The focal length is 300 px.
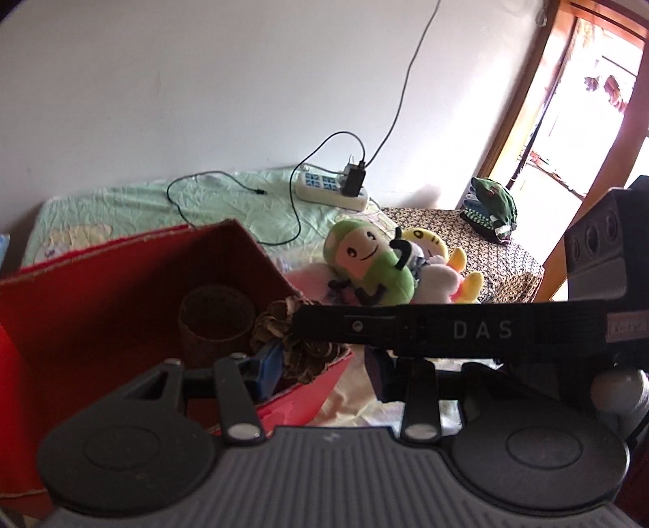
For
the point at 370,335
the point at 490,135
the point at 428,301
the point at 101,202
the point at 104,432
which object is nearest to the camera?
the point at 104,432

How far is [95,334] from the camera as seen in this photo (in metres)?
0.24

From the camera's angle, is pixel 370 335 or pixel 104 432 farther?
pixel 370 335

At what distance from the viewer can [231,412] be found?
0.07m

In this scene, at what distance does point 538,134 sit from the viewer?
50.70 inches

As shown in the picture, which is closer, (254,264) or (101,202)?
(254,264)

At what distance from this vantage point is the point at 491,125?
1.15 m

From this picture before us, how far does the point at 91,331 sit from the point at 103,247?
104 millimetres

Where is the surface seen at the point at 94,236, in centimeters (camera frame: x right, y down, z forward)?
(-38.9, -5.3, 37.3)

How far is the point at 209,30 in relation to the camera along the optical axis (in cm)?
40.0

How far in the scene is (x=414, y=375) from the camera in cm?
8.9

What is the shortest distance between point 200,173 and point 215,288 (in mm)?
409

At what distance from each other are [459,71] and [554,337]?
1.10 m

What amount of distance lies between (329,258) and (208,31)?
1.627ft

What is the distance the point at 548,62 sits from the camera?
949 mm

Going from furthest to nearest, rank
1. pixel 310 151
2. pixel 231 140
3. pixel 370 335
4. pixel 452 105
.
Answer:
pixel 452 105 → pixel 310 151 → pixel 231 140 → pixel 370 335

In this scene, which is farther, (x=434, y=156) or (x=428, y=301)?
(x=434, y=156)

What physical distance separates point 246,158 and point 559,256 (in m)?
1.44

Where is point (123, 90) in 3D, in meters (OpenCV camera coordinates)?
(-0.390, -0.330, 0.381)

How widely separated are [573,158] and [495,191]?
134.1cm

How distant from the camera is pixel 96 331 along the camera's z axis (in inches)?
9.56

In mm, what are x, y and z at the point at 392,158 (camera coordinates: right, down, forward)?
(191, -373, 952)

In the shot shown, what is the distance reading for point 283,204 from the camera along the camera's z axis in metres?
0.60
